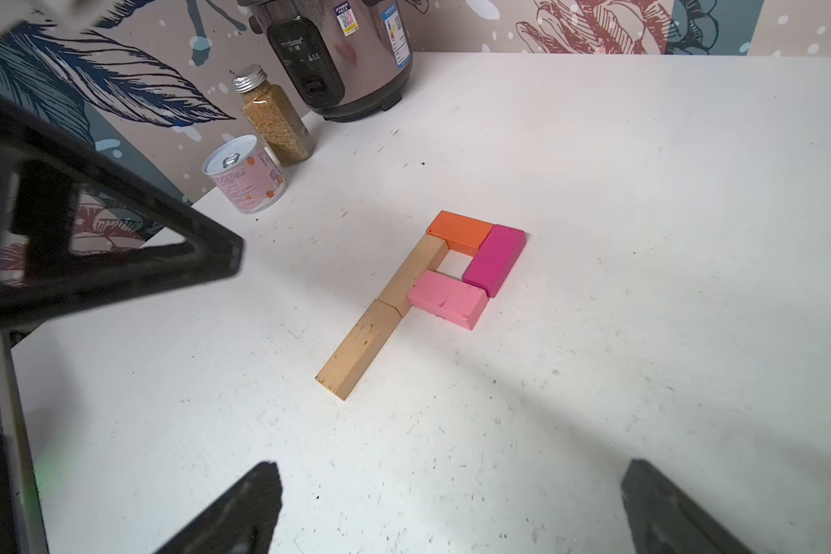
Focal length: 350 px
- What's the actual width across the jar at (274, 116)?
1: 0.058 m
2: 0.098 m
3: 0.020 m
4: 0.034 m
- 1
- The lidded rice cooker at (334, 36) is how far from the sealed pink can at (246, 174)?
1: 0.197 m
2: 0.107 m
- 1
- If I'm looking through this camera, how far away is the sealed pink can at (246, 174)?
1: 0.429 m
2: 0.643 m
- 1
